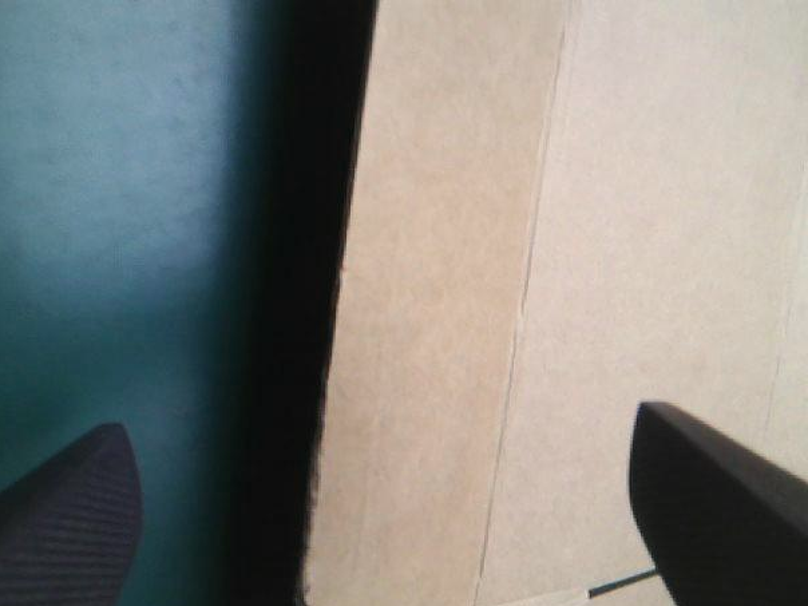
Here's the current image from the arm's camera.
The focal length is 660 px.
[request] If the jaws kept going straight ahead, would they pass within 3 cm of the brown cut-cardboard box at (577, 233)? (yes/no)
[reply] no
[request] Shift needed to aim at the smooth teal-green cover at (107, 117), excluding any forward motion (cm)?
[reply] 6.0 cm to the left / 5.5 cm up
[request] 7 cm forward along the gripper axis — would that still leave it short of the smooth teal-green cover? (yes/no)
[reply] no
[request] How deep is the brown cut-cardboard box relative to the fingertips, in the gripper's pointing direction (cm)?
[reply] 13.0 cm
